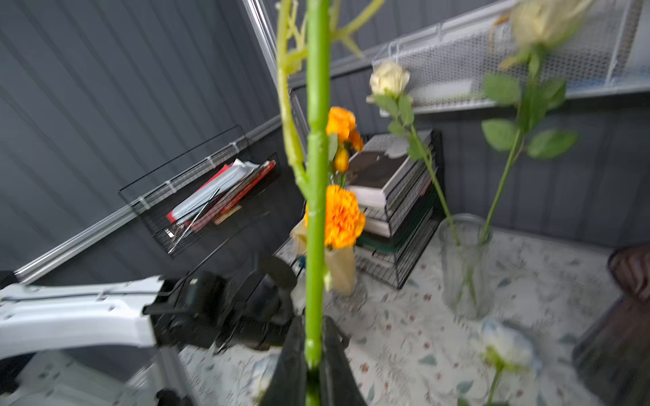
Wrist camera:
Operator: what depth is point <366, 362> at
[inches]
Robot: Looks like 18.4 inches.
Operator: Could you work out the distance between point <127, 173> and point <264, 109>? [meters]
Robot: It's about 0.436 meters.
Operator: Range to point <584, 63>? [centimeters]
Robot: I'd say 29.4 centimeters.
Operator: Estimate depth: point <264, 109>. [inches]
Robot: I'd say 31.2 inches.
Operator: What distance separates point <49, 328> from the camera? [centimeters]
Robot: Somewhere near 24.8 centimeters.
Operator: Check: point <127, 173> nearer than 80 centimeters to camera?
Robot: Yes
